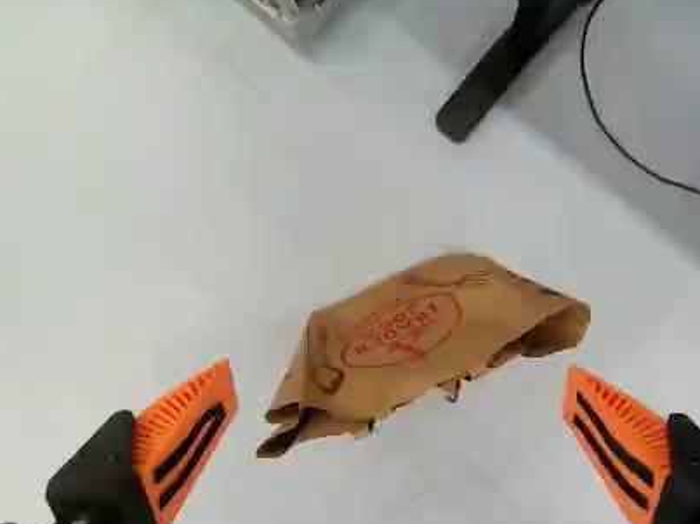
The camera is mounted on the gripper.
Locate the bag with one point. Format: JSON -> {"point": [455, 320]}
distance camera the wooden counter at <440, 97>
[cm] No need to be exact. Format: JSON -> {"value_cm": null}
